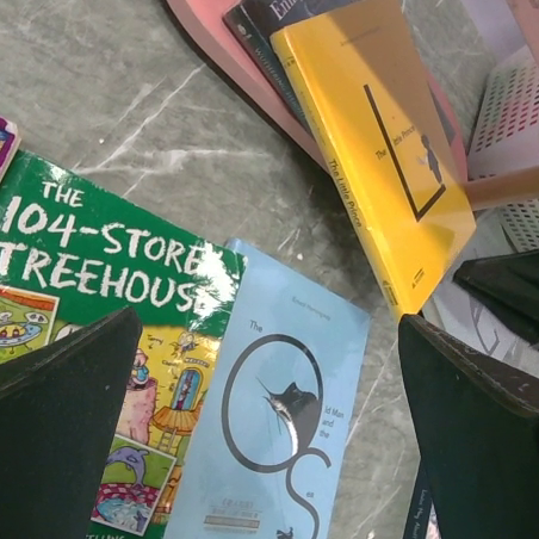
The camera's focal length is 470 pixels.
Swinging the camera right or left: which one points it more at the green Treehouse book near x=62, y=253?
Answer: Left.
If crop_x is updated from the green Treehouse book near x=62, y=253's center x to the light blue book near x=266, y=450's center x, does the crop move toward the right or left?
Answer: Right.
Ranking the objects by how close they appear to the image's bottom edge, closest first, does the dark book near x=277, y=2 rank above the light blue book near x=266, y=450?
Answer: No.
